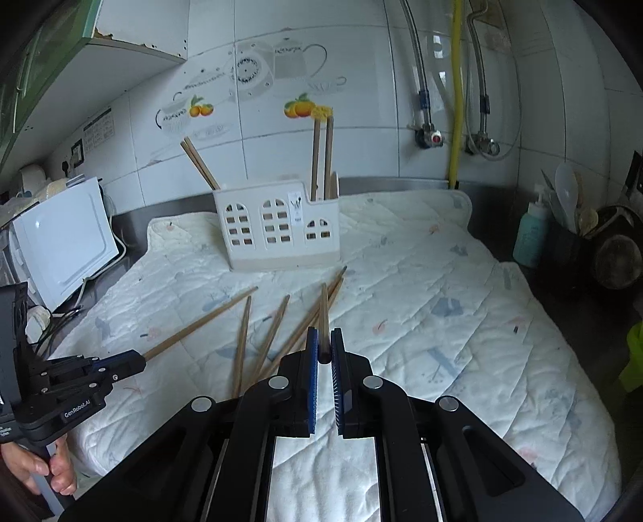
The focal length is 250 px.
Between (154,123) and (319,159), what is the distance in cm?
44.0

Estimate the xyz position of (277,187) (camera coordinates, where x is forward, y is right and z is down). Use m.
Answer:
(0.333, -0.062, -0.122)

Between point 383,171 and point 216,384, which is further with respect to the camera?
point 383,171

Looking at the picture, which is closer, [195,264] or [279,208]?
[279,208]

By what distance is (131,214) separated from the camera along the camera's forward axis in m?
0.548

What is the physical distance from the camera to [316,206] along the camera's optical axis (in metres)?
0.355

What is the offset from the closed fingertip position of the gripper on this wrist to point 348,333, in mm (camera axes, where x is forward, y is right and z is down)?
(135, 29, 30)

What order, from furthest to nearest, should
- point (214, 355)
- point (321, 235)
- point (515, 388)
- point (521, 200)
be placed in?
point (521, 200) > point (321, 235) > point (214, 355) > point (515, 388)

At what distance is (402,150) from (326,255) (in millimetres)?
287

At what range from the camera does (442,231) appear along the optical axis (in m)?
0.484

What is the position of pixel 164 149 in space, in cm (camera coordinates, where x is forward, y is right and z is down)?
(46.7, -39.0, -30.9)

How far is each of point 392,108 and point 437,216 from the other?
0.825 feet

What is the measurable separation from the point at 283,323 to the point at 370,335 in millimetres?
103

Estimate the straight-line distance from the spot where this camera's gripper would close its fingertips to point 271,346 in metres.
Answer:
0.143

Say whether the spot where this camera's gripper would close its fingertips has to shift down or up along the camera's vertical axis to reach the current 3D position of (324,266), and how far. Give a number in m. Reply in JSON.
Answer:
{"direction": "up", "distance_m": 0.048}

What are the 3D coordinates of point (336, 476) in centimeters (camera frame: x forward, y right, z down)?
(13.3, 1.1, 14.6)

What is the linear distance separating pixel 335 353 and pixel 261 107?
51.8 centimetres

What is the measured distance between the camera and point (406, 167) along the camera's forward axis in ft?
1.552

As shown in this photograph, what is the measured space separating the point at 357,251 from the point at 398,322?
19.2 cm

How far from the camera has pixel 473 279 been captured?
0.324 meters

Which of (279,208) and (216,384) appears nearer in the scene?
(216,384)

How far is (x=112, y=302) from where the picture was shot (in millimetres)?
340

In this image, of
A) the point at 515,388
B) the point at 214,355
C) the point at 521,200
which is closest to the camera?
the point at 515,388

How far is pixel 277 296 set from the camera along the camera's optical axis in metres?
0.336

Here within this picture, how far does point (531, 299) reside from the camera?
0.267 metres

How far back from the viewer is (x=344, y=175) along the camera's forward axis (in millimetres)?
495

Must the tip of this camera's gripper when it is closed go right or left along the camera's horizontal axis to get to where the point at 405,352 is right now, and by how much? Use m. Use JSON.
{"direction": "right", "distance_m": 0.084}
